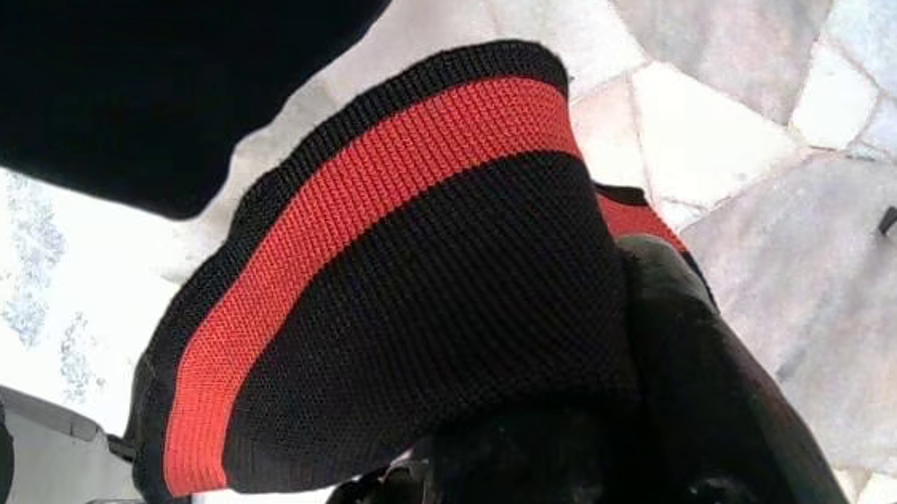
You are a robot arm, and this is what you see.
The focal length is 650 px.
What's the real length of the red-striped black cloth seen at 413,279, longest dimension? 3.2 in
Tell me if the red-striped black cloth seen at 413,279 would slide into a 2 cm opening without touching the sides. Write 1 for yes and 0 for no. 0
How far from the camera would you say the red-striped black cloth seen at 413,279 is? 2.5 in
